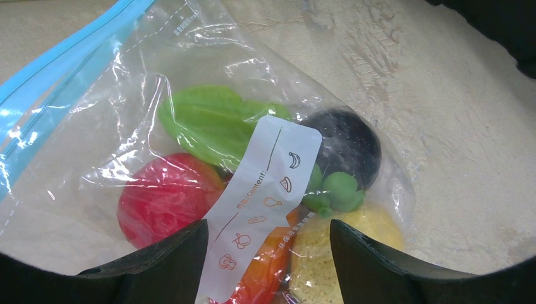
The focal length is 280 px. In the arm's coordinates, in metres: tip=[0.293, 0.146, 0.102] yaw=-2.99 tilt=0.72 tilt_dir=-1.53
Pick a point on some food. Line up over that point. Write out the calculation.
Food: at (172, 191)
Spot straight below the gripper: (267, 220)
Offset right in the image ≈ -0.057 m
Offset up in the image ≈ 0.014 m
Image right, in the arm's axes = (cos(yaw), sin(yaw)) = (cos(-2.99), sin(-2.99)) = (-0.989, -0.151)
Image up, in the arm's axes = (-sin(yaw), cos(yaw)) = (0.151, -0.989)
Move = offset right × image right + offset up × image up = -0.057 × (-0.989, -0.151) + 0.014 × (0.151, -0.989) = (0.058, -0.005) m
New position = tip + move = (0.293, 0.146) + (0.058, -0.005) = (0.351, 0.141) m
Length of the move = √(0.058² + (-0.005)²) = 0.058 m
Lined up before moving (within 0.02 m)? 0.058 ≥ 0.02, so no
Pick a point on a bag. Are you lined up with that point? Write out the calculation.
Bag: at (176, 130)
Spot straight below the gripper: (267, 220)
Offset right in the image ≈ -0.059 m
Offset up in the image ≈ 0.052 m
Image right, in the arm's axes = (cos(yaw), sin(yaw)) = (cos(-2.99), sin(-2.99)) = (-0.989, -0.151)
Image up, in the arm's axes = (-sin(yaw), cos(yaw)) = (0.151, -0.989)
Move = offset right × image right + offset up × image up = -0.059 × (-0.989, -0.151) + 0.052 × (0.151, -0.989) = (0.066, -0.043) m
New position = tip + move = (0.293, 0.146) + (0.066, -0.043) = (0.359, 0.103) m
Length of the move = √(0.066² + (-0.043)²) = 0.079 m
Lined up (within 0.02 m)? 0.079 ≥ 0.02, so no
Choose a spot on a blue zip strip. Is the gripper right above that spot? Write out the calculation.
Blue zip strip: at (116, 28)
Spot straight below the gripper: (267, 220)
Offset right in the image ≈ -0.083 m
Offset up in the image ≈ 0.107 m
Image right, in the arm's axes = (cos(yaw), sin(yaw)) = (cos(-2.99), sin(-2.99)) = (-0.989, -0.151)
Image up, in the arm's axes = (-sin(yaw), cos(yaw)) = (0.151, -0.989)
Move = offset right × image right + offset up × image up = -0.083 × (-0.989, -0.151) + 0.107 × (0.151, -0.989) = (0.098, -0.093) m
New position = tip + move = (0.293, 0.146) + (0.098, -0.093) = (0.391, 0.053) m
Length of the move = √(0.098² + (-0.093)²) = 0.135 m
Lined up (within 0.02 m)? 0.135 ≥ 0.02, so no
